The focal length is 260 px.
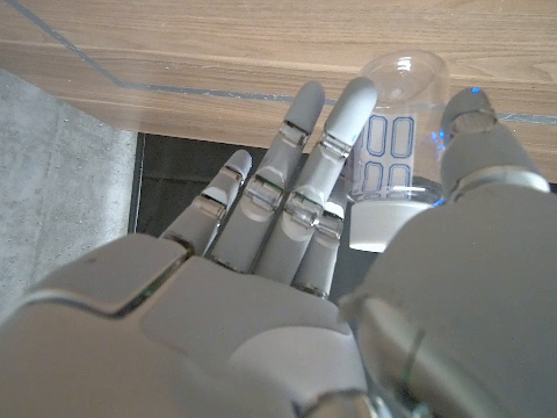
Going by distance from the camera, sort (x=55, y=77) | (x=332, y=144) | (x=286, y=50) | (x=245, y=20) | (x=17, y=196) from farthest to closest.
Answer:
(x=17, y=196), (x=55, y=77), (x=286, y=50), (x=245, y=20), (x=332, y=144)

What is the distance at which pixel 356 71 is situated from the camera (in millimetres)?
313

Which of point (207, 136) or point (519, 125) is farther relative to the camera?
point (207, 136)

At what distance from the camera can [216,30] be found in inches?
11.36

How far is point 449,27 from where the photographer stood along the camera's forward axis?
23.2 centimetres

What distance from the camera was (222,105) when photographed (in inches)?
18.25

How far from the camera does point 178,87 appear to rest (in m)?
0.431

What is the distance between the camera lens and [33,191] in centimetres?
54.8

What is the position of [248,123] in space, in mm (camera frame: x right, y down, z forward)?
(-59, -158, 528)

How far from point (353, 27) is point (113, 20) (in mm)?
264

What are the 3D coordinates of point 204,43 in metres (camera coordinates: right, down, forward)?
(-0.086, -0.180, 0.313)

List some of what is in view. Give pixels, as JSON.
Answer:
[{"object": "bottle", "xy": [393, 148]}]

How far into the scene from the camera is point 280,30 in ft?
0.893

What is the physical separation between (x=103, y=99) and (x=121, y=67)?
7.02 inches

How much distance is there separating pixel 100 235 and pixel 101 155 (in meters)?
0.200

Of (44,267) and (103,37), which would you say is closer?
(103,37)

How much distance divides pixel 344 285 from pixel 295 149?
56.0 cm

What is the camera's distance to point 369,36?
0.259 metres
